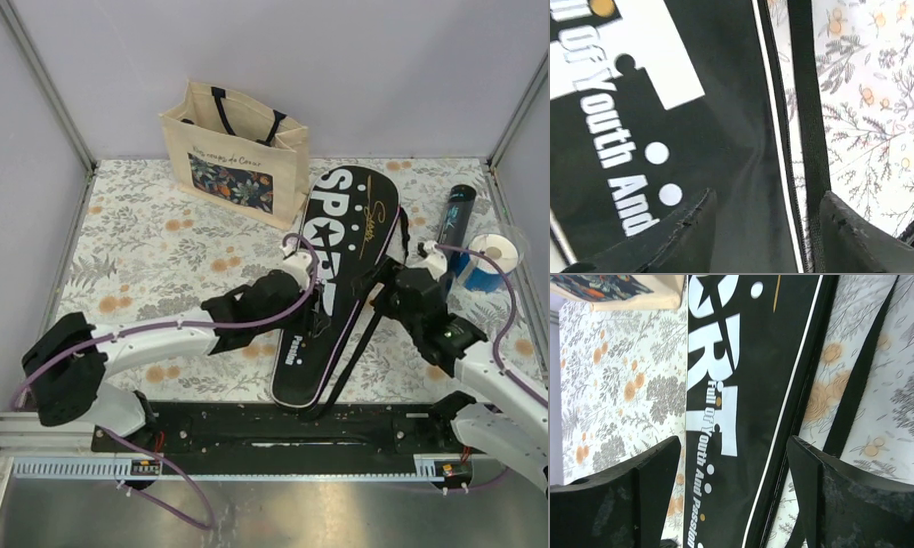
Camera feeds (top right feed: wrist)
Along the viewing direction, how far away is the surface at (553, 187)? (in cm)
Maybe 20.8 cm.
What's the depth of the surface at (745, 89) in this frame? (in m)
About 0.239 m.
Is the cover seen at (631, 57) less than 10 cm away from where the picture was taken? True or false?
False
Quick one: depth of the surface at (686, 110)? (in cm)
It's 22.5 cm away.
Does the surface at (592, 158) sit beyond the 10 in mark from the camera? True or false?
False
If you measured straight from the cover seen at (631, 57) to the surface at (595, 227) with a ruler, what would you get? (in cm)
About 9.5 cm.
